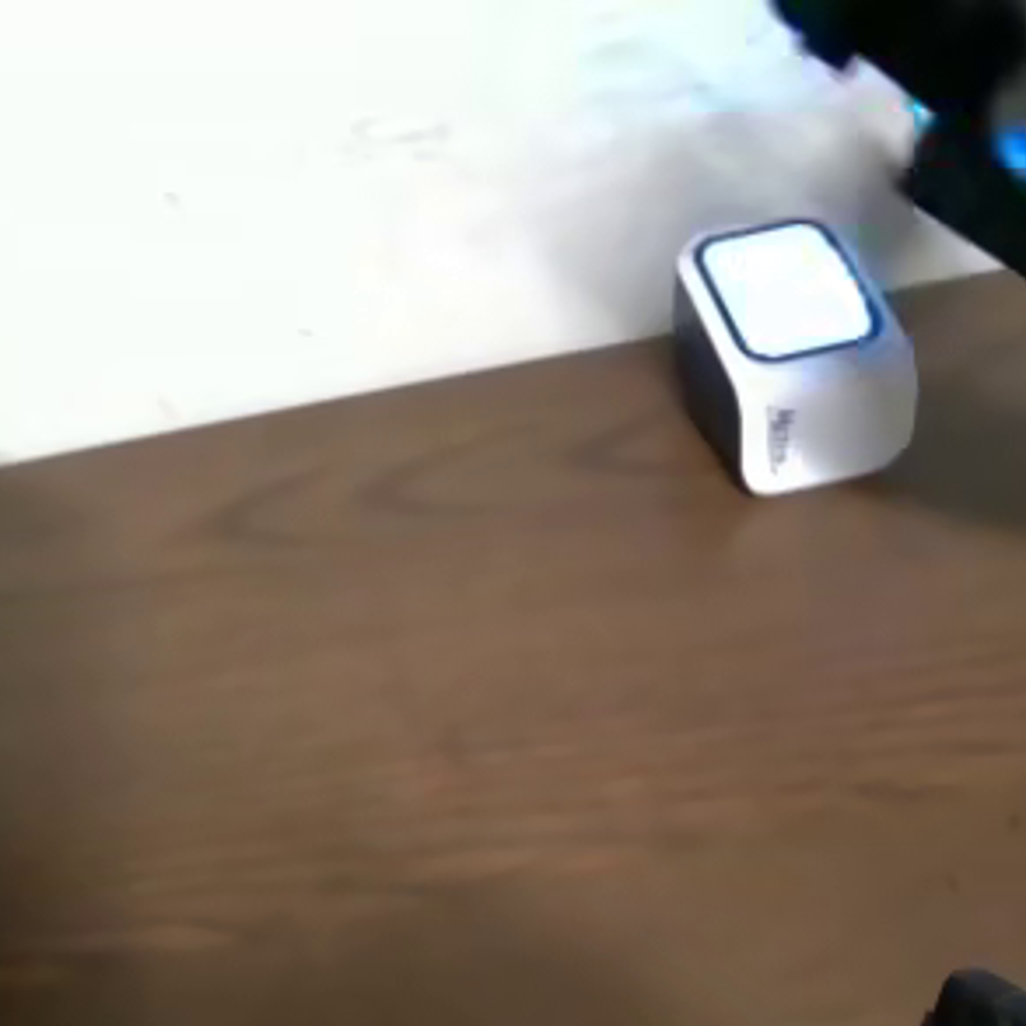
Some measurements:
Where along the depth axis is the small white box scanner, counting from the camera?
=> 53.5 cm
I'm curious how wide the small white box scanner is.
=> 10.8 cm
